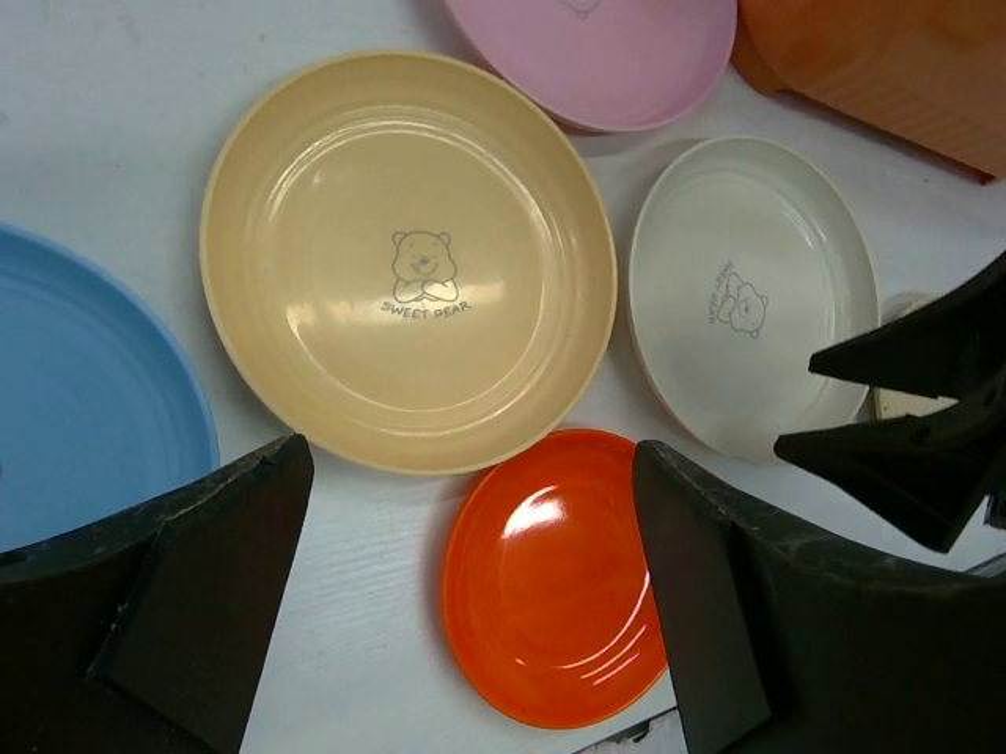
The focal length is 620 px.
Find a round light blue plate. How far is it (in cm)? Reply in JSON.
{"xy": [106, 423], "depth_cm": 25.0}
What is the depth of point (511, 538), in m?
0.316
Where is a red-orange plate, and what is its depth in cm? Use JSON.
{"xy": [550, 611], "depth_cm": 32.2}
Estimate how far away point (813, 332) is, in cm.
40.9
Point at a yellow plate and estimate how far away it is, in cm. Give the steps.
Position in the image: (406, 250)
Endpoints: (408, 54), (408, 472)
Size in pixels = 472 - 54 = 418 px
Actual size ≈ 19.6 cm
Depth = focal length × actual size / size in pixels = 620 × 19.6 / 418 = 29.1 cm
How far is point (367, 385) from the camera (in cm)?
29.3
